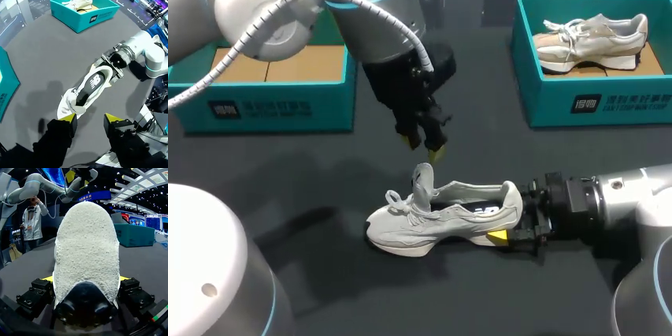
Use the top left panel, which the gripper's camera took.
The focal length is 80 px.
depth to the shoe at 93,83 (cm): 32.8
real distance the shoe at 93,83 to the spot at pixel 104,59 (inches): 4.4
